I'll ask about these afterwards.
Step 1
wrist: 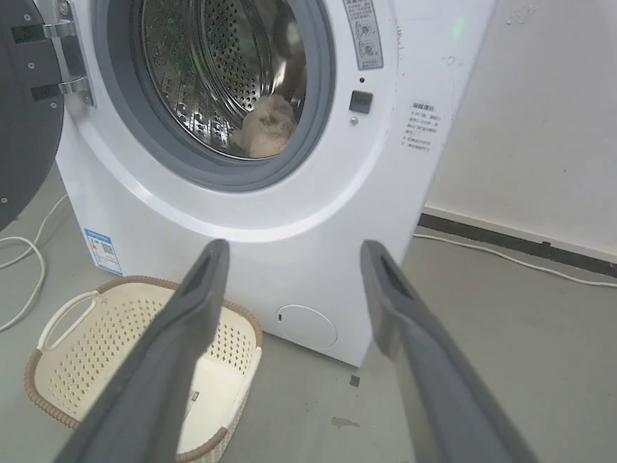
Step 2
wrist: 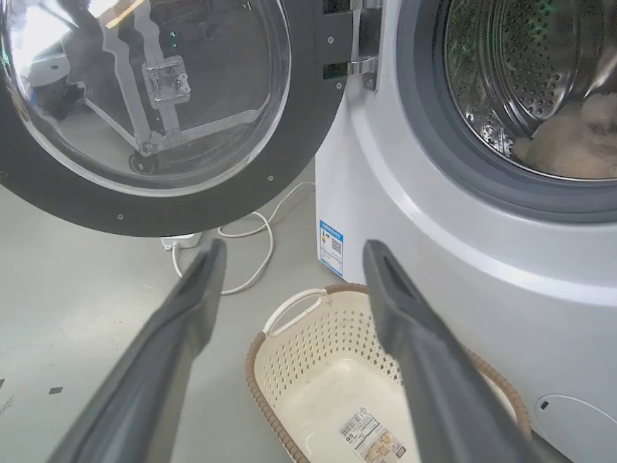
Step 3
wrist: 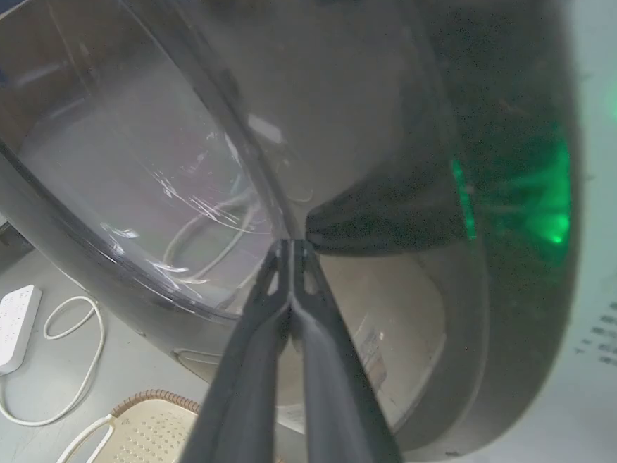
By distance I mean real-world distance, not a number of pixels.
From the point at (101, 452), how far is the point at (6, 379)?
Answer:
43.2 centimeters.
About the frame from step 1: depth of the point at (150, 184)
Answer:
55.4 centimeters.
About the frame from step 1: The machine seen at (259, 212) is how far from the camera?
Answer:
51.0 centimeters.
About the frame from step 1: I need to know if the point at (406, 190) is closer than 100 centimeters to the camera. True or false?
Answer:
True.
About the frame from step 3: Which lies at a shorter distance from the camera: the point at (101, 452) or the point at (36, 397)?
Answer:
The point at (101, 452).
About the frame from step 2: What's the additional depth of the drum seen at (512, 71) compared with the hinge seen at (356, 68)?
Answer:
23.1 centimeters.
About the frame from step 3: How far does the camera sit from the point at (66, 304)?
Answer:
77.3 centimeters.
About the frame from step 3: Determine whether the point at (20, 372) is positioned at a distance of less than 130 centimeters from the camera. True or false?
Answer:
True.
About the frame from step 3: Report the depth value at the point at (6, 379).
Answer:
65.7 centimeters.
